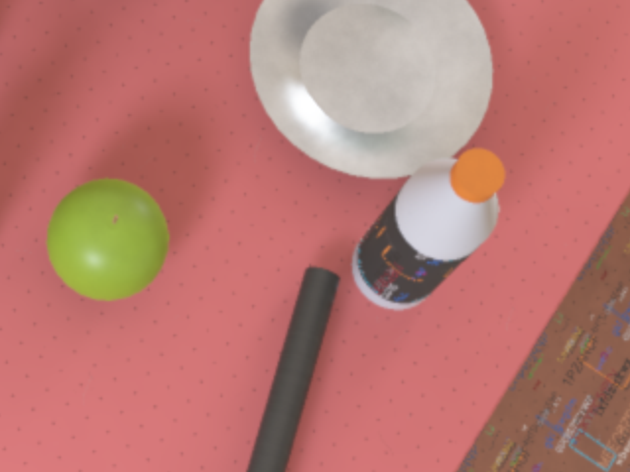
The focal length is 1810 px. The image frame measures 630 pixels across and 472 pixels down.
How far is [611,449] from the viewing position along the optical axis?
2216 mm

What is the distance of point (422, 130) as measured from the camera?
1.283 metres

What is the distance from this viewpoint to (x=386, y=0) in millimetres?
1311

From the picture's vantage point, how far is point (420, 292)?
120.8 centimetres

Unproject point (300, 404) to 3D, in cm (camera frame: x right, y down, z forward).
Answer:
(-1.0, 11.0, 118.6)

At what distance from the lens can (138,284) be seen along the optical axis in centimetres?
116.0

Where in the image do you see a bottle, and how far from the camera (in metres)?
[428,229], 1.115 metres

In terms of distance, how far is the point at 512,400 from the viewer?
220.7 centimetres

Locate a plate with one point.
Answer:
(371, 61)

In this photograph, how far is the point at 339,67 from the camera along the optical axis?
1.289m

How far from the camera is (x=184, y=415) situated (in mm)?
1189
